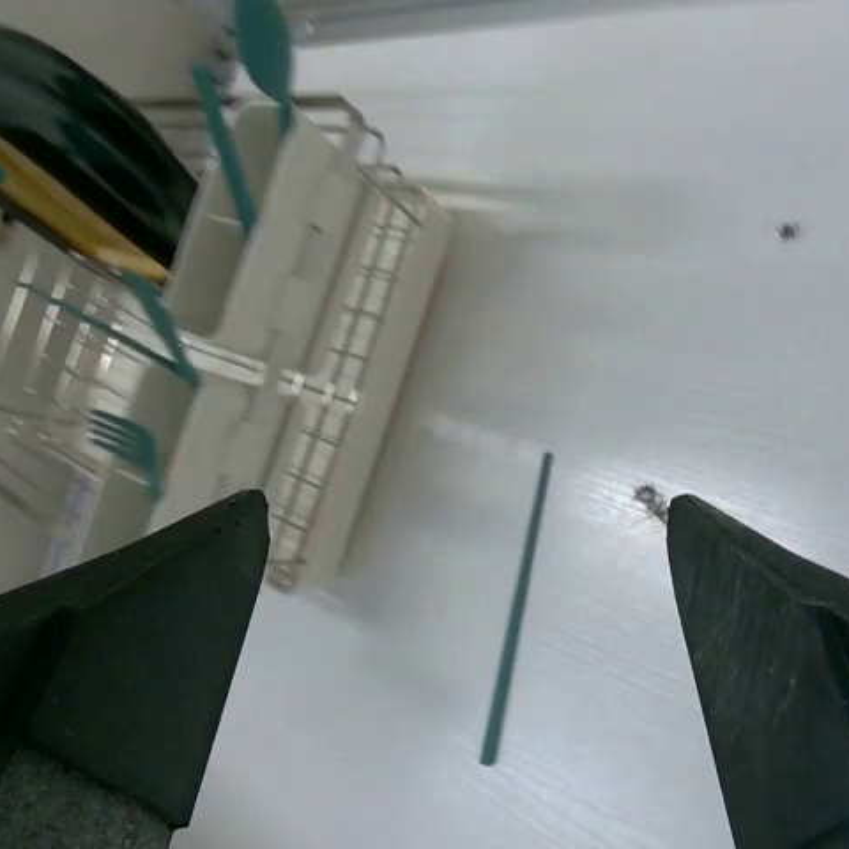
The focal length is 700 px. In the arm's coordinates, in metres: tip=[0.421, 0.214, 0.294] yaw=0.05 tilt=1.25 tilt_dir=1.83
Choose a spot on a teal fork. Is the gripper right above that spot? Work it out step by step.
Teal fork: pixel (124, 437)
Where the gripper would land: (745, 590)
Gap right in the picture ~ -0.209 m
Gap up in the picture ~ 0.059 m
Picture right, in the arm's axes = (cos(yaw), sin(yaw)) = (cos(0.05), sin(0.05)) = (0.999, 0.050)
Picture up, in the arm's axes = (-sin(yaw), cos(yaw)) = (-0.050, 0.999)
Move = gap right * picture right + gap up * picture up = -0.209 * (0.999, 0.050) + 0.059 * (-0.050, 0.999) = (-0.212, 0.048) m
New position = tip + move = (0.421, 0.214) + (-0.212, 0.048) = (0.209, 0.262) m
Distance to move = sqrt((-0.212)**2 + 0.048**2) = 0.217 m
Lined up (within 0.02 m)? 0.217 >= 0.02, so no
